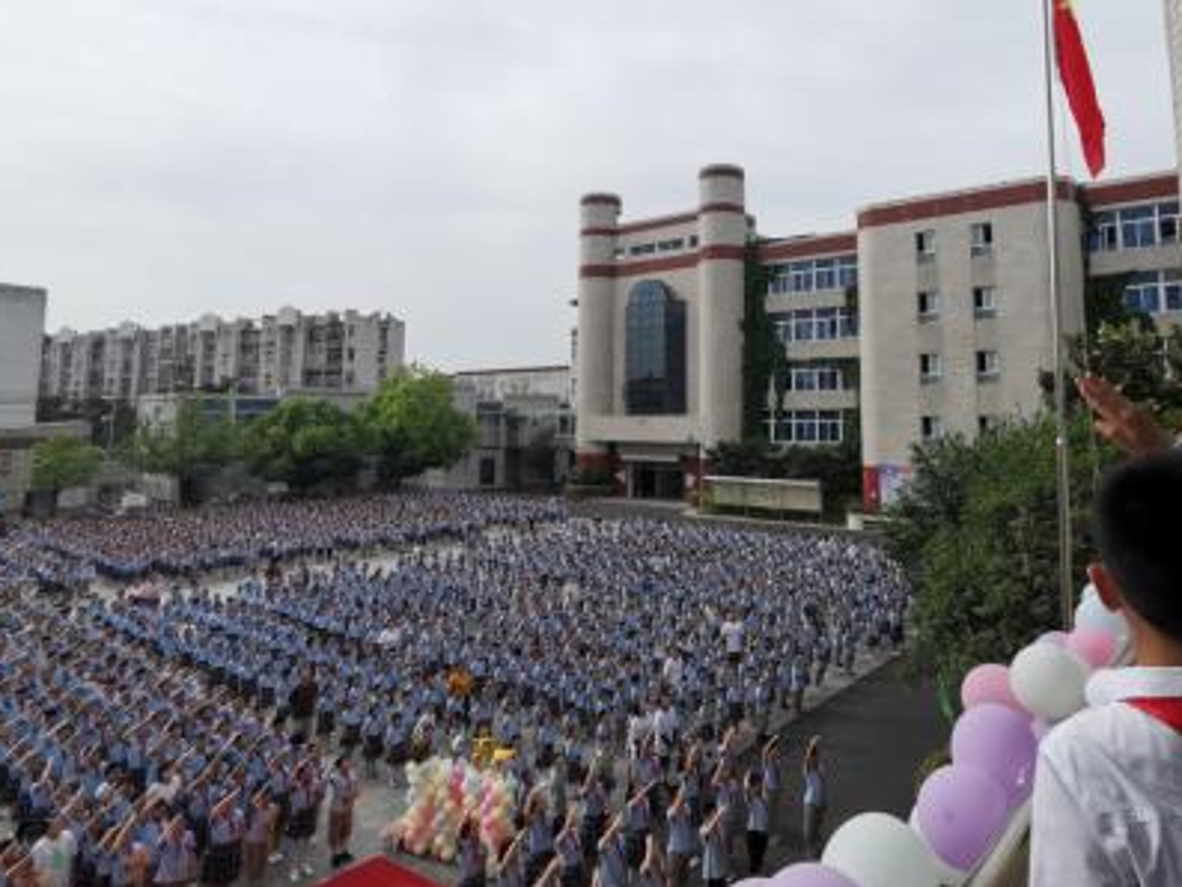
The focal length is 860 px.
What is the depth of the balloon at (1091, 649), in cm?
553.1
